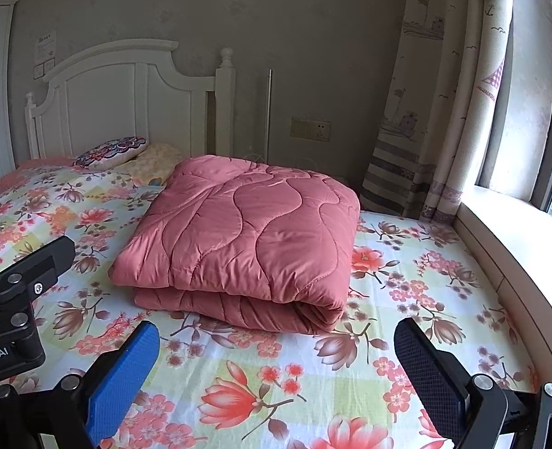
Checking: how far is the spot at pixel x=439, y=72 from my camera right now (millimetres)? Approx. 595 millimetres
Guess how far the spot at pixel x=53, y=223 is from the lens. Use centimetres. Approx. 46.2 centimetres
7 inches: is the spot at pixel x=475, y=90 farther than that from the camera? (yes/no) Yes
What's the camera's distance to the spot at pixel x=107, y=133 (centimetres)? Approx. 133.9 centimetres
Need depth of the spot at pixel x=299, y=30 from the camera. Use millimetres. Approx. 1040 millimetres
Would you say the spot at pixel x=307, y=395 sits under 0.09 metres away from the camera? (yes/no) No
